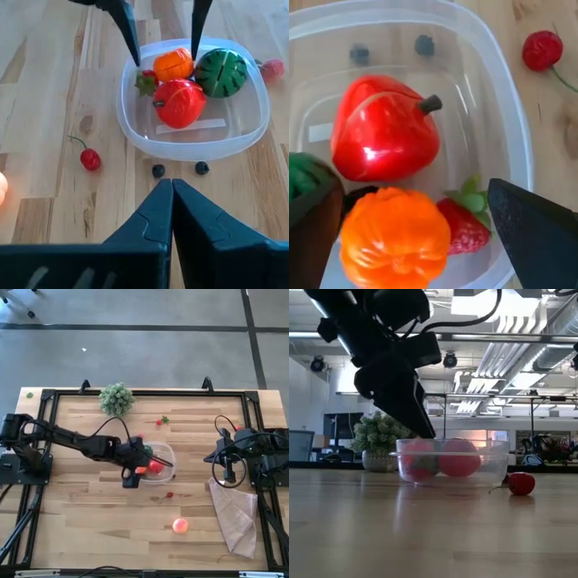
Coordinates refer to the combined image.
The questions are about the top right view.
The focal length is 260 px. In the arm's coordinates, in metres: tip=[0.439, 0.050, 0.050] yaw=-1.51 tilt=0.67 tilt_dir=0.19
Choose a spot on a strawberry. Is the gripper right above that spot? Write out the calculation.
Strawberry: pixel (467, 226)
Going straight down, the gripper lands at: (421, 192)
Offset right in the image ≈ 0.022 m
Offset up in the image ≈ -0.013 m
Image right, in the arm's axes = (cos(yaw), sin(yaw)) = (cos(-1.51), sin(-1.51)) = (0.061, -0.998)
Image up, in the arm's axes = (-sin(yaw), cos(yaw)) = (0.998, 0.061)
Move = offset right * image right + offset up * image up = 0.022 * (0.061, -0.998) + (-0.013) * (0.998, 0.061) = (-0.012, -0.023) m
New position = tip + move = (0.439, 0.050) + (-0.012, -0.023) = (0.427, 0.027) m
Distance to move = sqrt((-0.012)^2 + (-0.023)^2) = 0.026 m
Lined up (within 0.02 m)? 0.026 >= 0.02, so no
